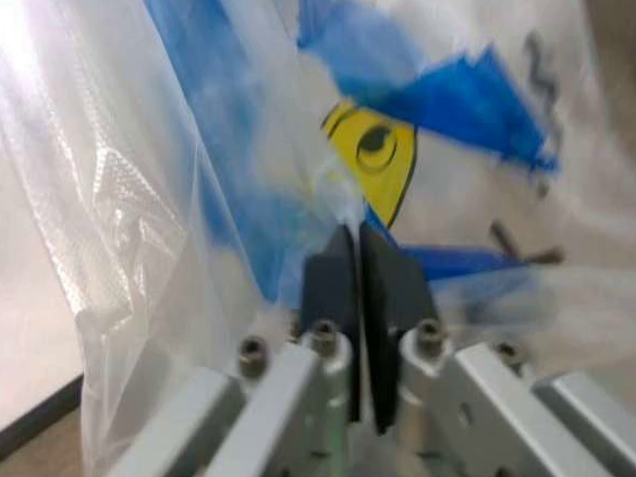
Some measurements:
Which of these two is further from the camera: the point at x=63, y=391, the point at x=635, y=164?
The more distant is the point at x=635, y=164.

From the camera, how far is the point at x=53, y=433?
Approximately 50.1 cm.

Please give distance of the point at x=44, y=372 from the point at x=53, y=433.
About 13.2 cm, straight-line.

depth from camera for the point at x=82, y=426
Close to 48.7 cm.

Find the depth of the point at x=632, y=149.
59.6 cm from the camera.

